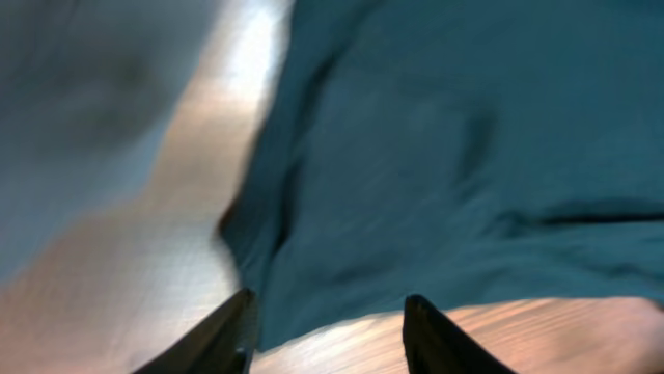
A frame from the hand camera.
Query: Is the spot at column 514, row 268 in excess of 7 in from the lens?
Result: yes
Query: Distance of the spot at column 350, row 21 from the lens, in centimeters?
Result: Close to 16.8 cm.
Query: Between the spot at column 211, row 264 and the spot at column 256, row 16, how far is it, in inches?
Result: approx 5.3 in
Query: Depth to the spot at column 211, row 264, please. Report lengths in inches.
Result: Looks like 7.7 in.
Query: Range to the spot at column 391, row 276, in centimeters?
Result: 23.8 cm or so.
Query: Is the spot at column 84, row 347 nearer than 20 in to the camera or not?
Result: yes
